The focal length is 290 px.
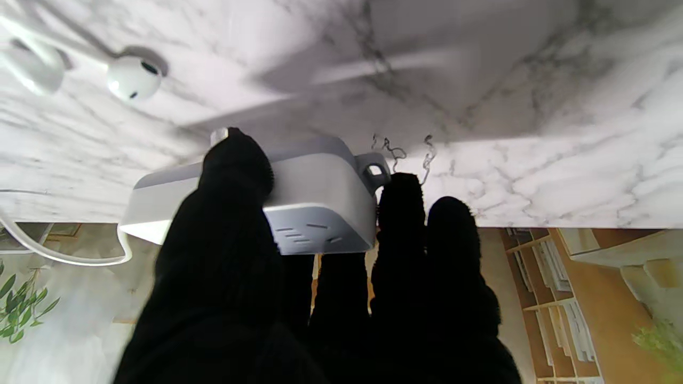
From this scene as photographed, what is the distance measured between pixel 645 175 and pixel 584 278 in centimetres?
51.8

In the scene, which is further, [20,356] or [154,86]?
[20,356]

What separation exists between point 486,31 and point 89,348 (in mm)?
784

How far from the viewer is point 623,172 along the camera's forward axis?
0.550 ft

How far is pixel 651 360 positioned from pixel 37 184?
86.7 centimetres

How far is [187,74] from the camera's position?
0.340ft

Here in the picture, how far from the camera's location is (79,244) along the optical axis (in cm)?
67.4

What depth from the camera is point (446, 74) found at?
0.10 m

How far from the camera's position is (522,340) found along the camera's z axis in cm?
49.9

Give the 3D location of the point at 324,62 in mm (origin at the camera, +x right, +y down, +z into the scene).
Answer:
(-4, -46, 95)

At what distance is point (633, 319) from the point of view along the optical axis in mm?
521

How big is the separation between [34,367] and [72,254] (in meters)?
0.23

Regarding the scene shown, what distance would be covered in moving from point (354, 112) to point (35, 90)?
4.37 inches

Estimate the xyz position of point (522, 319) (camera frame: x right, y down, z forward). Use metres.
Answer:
(0.333, 0.205, 0.515)

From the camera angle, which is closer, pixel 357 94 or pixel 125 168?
pixel 357 94

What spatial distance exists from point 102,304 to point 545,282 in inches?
34.95

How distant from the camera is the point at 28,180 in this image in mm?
231

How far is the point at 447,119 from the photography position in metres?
0.12

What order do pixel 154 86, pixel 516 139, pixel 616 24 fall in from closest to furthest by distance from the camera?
1. pixel 616 24
2. pixel 154 86
3. pixel 516 139

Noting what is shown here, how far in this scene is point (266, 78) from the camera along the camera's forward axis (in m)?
0.10

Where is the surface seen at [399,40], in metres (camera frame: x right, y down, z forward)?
(0.019, -0.048, 0.086)

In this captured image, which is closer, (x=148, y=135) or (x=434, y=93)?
(x=434, y=93)

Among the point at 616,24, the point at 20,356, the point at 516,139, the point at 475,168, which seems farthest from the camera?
the point at 20,356
